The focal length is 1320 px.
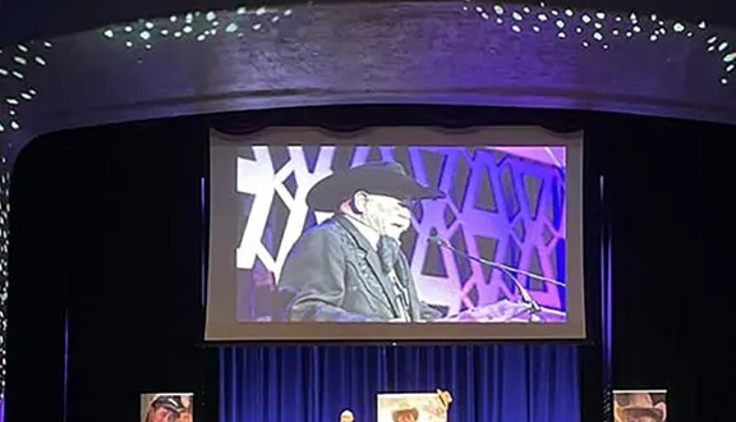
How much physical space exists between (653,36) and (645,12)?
53cm

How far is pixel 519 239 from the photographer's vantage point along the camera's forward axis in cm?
1445

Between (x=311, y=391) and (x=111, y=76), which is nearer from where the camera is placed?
(x=111, y=76)

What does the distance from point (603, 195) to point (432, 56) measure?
3.47m

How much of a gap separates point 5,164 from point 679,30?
7.02m

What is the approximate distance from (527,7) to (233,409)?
23.2 ft

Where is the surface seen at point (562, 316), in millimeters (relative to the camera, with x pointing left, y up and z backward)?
(-2129, -1150, -14330)

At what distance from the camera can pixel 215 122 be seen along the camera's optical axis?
607 inches

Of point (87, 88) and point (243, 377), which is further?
point (243, 377)

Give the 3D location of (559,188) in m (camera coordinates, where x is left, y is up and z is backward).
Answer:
(-2.12, 0.25, -14.63)

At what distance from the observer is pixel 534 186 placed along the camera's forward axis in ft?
47.9

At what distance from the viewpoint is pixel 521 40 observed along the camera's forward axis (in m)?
12.5

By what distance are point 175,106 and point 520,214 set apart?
3938 mm

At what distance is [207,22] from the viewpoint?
12104mm

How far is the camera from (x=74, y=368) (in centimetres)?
1544

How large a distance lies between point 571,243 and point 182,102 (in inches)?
177

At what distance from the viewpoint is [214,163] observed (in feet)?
48.1

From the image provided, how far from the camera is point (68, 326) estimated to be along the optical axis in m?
15.5

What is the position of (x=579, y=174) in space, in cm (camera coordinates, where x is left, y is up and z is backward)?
(-234, 40, -1457)

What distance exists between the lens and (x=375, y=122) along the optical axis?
15333 mm
